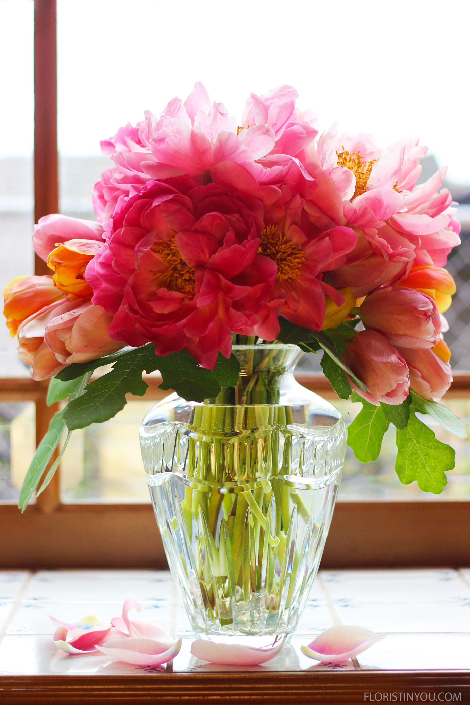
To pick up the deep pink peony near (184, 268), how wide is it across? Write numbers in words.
Thirteen centimetres

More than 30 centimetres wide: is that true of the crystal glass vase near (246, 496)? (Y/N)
N

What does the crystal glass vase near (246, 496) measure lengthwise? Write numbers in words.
Twenty-five centimetres

